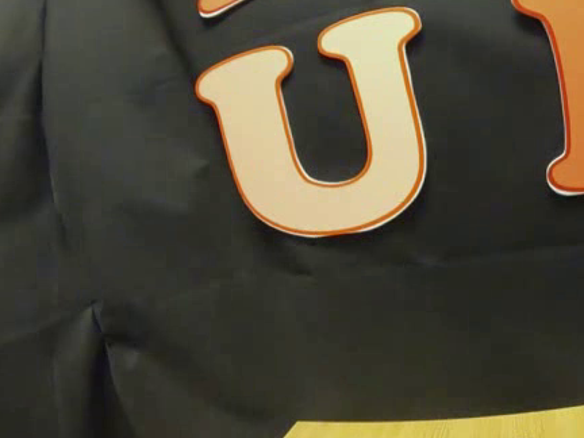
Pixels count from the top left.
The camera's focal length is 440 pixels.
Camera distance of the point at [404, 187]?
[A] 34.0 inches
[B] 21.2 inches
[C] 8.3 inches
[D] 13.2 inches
B
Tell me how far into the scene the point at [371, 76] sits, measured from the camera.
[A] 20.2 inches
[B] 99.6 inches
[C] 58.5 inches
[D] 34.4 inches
A
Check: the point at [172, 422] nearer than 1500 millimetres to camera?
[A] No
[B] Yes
B
